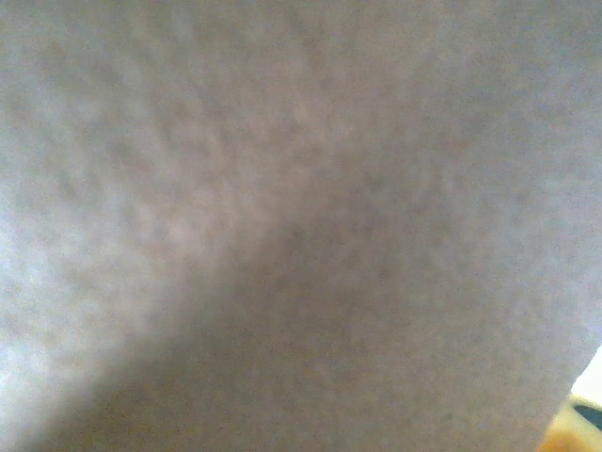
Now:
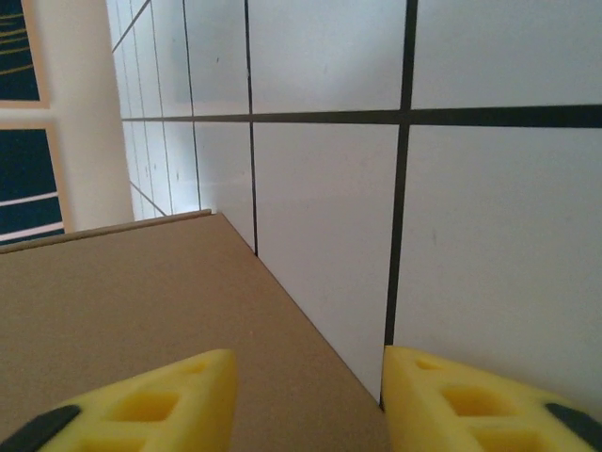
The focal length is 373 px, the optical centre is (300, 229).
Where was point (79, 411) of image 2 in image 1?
on the gripper
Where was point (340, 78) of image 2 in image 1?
out of view
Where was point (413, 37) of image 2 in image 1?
out of view
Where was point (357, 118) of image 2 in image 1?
out of view
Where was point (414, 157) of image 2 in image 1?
out of view
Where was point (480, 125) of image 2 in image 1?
out of view
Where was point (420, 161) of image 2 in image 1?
out of view
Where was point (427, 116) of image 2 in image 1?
out of view
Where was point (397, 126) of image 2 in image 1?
out of view
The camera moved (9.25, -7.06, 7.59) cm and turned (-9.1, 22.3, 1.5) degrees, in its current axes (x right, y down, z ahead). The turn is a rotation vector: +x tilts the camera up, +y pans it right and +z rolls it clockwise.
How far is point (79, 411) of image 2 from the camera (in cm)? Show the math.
Match in image 1: it moves with the camera, so can't triangulate
Estimated depth ≈ 6.3 cm
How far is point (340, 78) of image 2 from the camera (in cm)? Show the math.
Match in image 1: out of view, so can't triangulate
Estimated depth ≈ 11.9 cm
